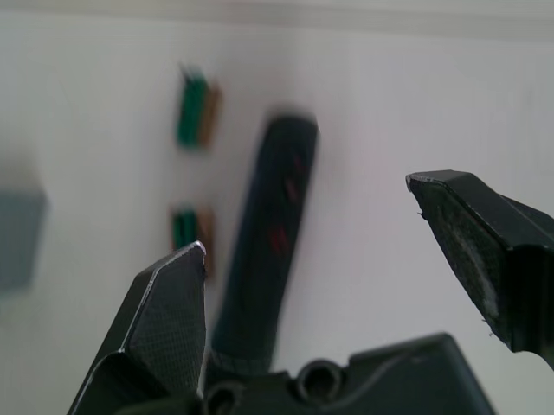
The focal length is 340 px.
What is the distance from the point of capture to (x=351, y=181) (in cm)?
20.2

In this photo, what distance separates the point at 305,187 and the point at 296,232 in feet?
0.08

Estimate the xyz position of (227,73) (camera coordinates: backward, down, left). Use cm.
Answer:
(-22.0, -8.6, 3.4)

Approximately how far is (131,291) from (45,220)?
175 millimetres

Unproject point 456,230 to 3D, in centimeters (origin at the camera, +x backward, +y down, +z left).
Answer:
(-7.7, 0.6, -4.1)

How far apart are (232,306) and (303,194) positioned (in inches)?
2.70

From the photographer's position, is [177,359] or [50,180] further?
[50,180]

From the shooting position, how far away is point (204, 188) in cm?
20.9

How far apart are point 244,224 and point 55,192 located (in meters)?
0.13

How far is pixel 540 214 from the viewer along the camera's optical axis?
0.217 feet

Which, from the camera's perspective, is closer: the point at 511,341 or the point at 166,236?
the point at 511,341

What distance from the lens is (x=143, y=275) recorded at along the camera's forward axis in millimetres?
81

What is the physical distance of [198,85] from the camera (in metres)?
0.20

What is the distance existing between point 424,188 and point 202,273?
71 mm

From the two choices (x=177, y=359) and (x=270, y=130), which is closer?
(x=177, y=359)

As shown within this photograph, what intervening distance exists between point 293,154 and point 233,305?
8.4 cm

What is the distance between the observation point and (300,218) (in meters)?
0.18

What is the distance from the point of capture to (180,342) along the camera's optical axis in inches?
3.07

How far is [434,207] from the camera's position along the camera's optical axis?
87 millimetres

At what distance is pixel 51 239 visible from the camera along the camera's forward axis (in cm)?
20.8

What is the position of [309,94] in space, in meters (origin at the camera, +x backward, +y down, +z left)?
(-0.219, -0.072, -0.020)
